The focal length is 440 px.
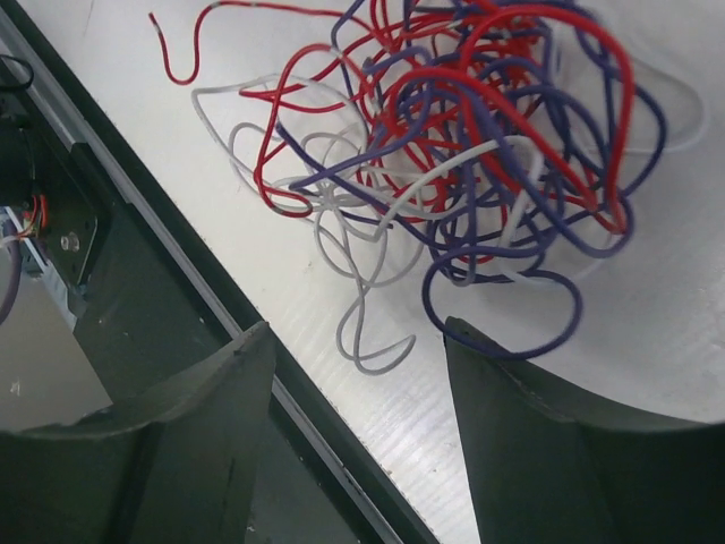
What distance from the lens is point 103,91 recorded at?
0.895ft

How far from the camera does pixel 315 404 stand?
0.215 meters

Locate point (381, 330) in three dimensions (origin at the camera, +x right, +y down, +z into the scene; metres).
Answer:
(0.007, 0.022, 0.185)

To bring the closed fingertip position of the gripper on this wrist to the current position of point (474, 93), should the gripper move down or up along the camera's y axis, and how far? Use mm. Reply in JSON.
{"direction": "up", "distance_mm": 58}

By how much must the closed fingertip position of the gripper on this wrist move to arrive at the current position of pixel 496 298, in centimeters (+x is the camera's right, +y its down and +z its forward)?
(4.8, -1.0, 0.6)

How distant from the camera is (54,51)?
0.301 metres

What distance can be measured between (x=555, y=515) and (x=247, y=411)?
75 mm

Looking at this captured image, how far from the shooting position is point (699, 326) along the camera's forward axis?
12.4 centimetres

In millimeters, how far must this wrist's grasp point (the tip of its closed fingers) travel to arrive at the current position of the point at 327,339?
56

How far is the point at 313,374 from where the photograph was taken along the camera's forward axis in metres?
0.211

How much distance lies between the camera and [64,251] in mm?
316

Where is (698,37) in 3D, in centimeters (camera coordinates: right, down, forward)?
(8.8, -6.3, 11.5)

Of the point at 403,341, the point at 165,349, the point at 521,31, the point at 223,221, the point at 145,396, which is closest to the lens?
the point at 145,396

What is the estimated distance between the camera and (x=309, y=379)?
0.215 meters

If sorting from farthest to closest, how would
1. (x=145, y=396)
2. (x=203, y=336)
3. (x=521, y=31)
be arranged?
(x=203, y=336)
(x=521, y=31)
(x=145, y=396)

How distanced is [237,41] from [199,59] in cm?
2.8

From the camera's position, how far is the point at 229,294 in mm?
238

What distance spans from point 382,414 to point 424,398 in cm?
2.3

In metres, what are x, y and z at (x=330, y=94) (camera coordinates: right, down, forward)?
(-0.014, -0.075, 0.180)

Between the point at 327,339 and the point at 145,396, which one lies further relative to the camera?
the point at 327,339

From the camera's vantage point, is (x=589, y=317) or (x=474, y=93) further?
(x=589, y=317)

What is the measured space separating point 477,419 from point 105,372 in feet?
0.989

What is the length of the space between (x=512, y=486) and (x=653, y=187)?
0.094m

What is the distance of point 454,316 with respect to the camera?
0.165m

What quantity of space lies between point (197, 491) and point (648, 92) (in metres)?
0.149

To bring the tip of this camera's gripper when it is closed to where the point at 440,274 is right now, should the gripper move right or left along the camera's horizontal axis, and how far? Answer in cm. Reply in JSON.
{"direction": "right", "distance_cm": 3.0}
